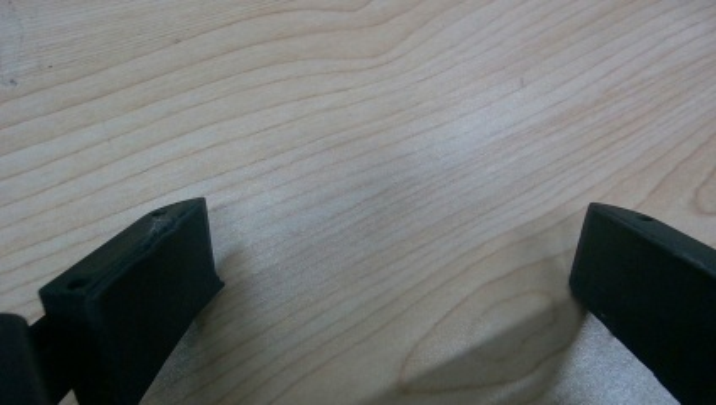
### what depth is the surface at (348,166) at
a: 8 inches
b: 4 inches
b: 4 inches

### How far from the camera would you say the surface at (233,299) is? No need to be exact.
4 inches

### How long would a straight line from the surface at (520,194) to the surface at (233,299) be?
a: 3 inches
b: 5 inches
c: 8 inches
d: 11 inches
a: 3 inches

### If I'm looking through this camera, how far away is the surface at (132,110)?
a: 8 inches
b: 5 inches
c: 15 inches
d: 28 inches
b: 5 inches

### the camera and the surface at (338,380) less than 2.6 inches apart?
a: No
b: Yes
a: No

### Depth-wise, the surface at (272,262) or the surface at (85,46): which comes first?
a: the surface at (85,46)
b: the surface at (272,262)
b: the surface at (272,262)

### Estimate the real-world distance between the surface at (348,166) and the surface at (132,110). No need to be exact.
3 inches

